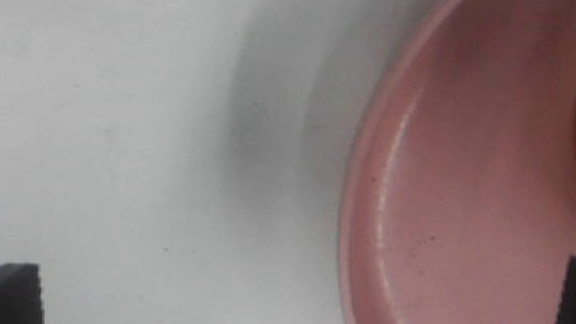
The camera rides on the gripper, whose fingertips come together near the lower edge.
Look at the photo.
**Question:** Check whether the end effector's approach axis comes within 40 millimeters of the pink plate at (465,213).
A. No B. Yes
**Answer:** A

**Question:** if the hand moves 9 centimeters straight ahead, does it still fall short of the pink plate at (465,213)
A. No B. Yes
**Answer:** B

